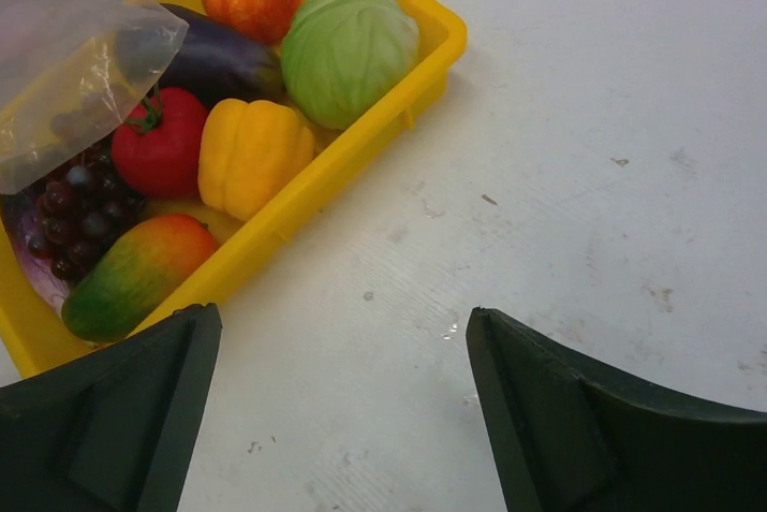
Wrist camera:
(1) If this photo were cropped to just its left half, would most of the tomato at pixel x=157, y=136 survive the crop?
Solution: yes
(2) Would the NumPy slice img[:, img.shape[1] // 2:] include the tomato at pixel x=157, y=136?
Solution: no
